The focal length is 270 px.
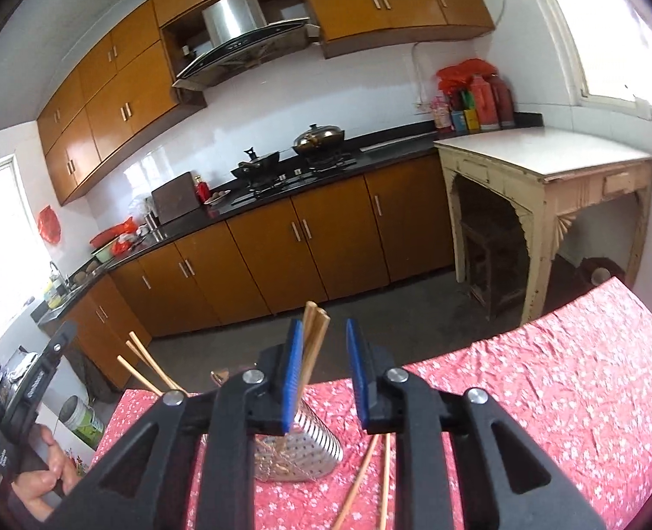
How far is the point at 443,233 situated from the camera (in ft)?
4.481

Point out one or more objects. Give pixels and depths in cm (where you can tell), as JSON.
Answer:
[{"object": "red floral tablecloth", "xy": [541, 390]}, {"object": "cream side table", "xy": [541, 161], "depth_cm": 49.5}, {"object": "perforated metal utensil holder", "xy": [302, 448], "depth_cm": 24.1}]

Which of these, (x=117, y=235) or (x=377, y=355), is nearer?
(x=377, y=355)

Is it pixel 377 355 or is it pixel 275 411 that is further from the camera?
pixel 377 355

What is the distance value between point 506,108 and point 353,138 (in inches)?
41.86

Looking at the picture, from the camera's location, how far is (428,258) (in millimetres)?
1449

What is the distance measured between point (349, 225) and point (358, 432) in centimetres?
112.0

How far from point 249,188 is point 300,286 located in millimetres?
695

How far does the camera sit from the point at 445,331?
1154 millimetres

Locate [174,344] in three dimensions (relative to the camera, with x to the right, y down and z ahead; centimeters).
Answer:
(-113.7, 60.4, 170.7)

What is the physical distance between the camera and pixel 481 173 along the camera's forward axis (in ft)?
2.484

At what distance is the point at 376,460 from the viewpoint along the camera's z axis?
273mm

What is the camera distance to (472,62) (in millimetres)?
1182

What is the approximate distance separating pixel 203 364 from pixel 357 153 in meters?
1.620

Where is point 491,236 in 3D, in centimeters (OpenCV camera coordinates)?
(66.2, -11.1, 90.9)

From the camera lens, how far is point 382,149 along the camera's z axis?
4.696ft

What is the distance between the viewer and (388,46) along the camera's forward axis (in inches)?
51.45

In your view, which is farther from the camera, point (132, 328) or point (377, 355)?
point (132, 328)
